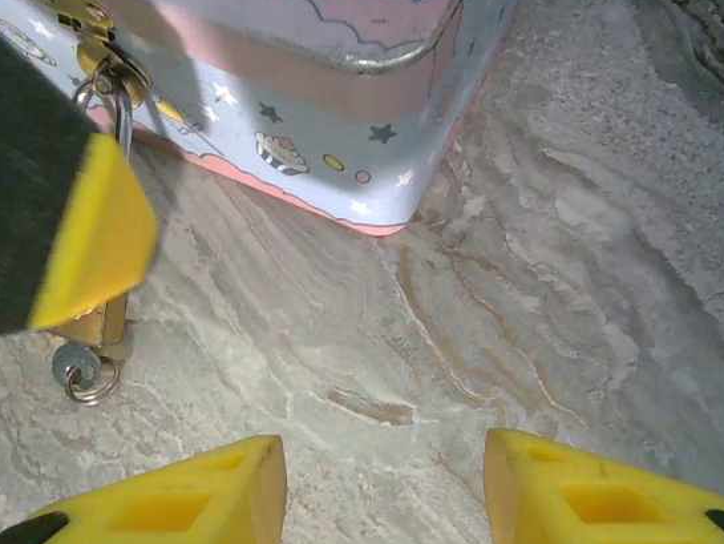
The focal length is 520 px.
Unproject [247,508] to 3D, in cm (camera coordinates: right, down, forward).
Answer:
(-1.6, 3.3, 7.2)

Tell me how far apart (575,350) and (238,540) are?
0.11 meters

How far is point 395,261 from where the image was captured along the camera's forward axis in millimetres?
161

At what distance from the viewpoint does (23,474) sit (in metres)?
0.14

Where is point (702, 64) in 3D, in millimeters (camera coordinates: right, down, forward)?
(126, -77, 184)

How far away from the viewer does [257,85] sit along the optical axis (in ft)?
0.39

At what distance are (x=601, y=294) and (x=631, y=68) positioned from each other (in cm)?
9.2

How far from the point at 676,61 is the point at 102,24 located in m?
0.19

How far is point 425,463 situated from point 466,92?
11.2 cm

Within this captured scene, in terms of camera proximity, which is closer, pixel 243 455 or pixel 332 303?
pixel 243 455

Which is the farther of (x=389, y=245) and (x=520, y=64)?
(x=520, y=64)

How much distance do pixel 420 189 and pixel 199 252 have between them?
73 mm

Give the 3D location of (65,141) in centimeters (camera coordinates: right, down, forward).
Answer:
(-4.8, -2.1, 8.5)

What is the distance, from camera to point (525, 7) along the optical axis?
0.657ft

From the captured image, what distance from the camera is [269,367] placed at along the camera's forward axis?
0.495 feet

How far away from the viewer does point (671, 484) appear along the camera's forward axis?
0.07 m

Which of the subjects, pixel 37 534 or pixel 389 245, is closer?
pixel 37 534

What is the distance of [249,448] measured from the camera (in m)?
0.09

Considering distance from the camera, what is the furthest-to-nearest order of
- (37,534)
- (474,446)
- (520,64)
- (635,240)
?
(520,64) > (635,240) > (474,446) > (37,534)

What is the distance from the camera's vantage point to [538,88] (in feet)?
0.60

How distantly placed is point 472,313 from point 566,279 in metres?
0.03

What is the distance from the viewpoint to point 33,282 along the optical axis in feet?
0.28

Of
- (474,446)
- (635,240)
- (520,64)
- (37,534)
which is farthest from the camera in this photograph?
(520,64)
